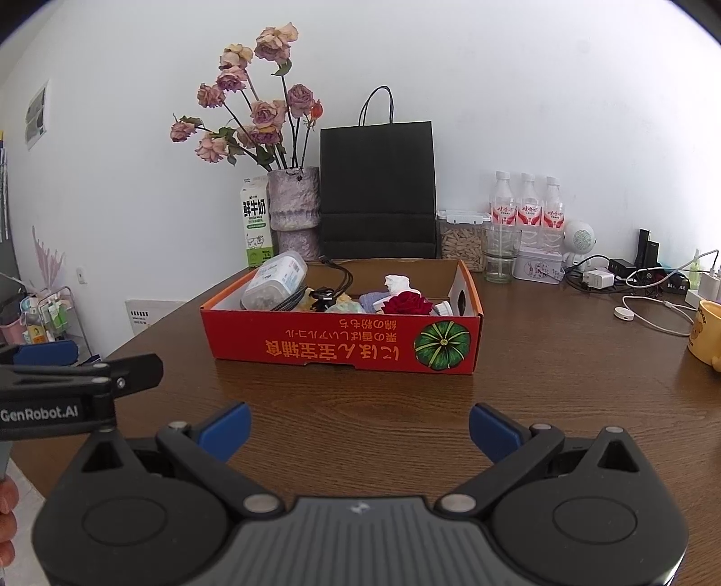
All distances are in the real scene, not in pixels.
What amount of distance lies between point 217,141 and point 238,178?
0.24 metres

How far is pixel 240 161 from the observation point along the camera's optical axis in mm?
816

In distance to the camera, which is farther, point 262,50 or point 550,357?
point 262,50

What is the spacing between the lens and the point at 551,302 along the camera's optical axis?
0.53 metres

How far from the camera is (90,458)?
0.06 m

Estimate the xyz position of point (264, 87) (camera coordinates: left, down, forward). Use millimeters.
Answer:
(261, -640, 709)

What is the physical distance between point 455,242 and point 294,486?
591mm

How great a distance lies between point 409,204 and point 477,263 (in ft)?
0.63

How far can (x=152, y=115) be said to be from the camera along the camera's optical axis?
80.1 centimetres

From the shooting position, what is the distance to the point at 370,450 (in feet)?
0.87

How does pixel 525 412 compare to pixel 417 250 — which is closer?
pixel 525 412

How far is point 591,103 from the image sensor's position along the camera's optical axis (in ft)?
1.74

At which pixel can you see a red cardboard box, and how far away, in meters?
(343, 345), 0.360 meters

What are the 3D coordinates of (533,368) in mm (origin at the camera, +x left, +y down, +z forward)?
(-201, 51, 353)

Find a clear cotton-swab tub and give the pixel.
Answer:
(275, 282)

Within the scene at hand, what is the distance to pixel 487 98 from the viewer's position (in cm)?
60.7

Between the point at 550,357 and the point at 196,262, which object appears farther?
the point at 196,262

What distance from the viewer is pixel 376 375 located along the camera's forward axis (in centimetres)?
36.5

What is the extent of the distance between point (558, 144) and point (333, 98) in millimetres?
558
